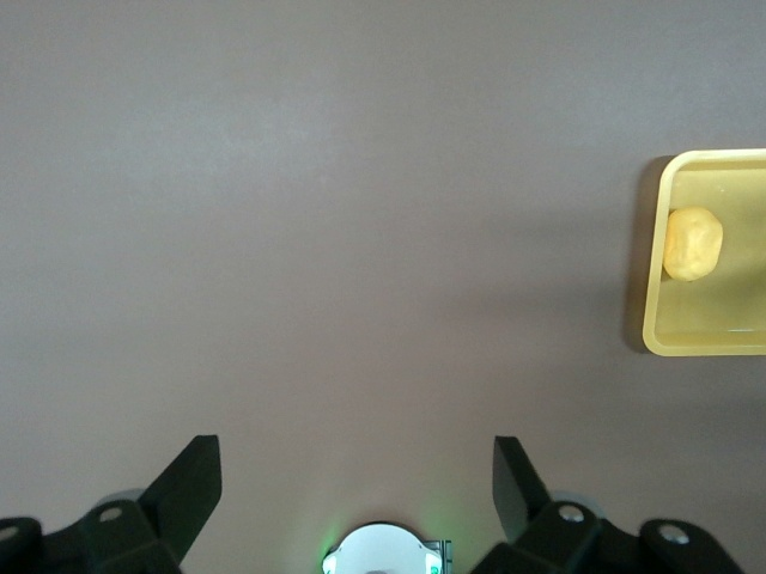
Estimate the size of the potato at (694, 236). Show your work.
Physical span ≈ 9.2 cm
Edges: (688, 282), (698, 207)
Span in the image = √((698 - 688)² + (282 - 207)²) = 76 px
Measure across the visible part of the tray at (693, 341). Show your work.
Physical span ≈ 26.7 cm
Edges: (703, 151), (703, 355)
Span in the image = 355 - 151 = 204 px
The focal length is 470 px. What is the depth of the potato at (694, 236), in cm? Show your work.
Depth = focal length · physical span / span in the image = 470 · 9.2 / 76 = 56.9 cm
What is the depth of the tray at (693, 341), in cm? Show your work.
Depth = focal length · physical span / span in the image = 470 · 26.7 / 204 = 61.5 cm
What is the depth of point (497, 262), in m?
0.62
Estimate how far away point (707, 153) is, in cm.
55.2
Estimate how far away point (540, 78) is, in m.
0.56
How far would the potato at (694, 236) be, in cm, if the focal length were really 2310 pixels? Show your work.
Depth = focal length · physical span / span in the image = 2310 · 9.2 / 76 = 279.6 cm
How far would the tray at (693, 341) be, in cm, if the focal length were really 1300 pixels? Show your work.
Depth = focal length · physical span / span in the image = 1300 · 26.7 / 204 = 170.1 cm
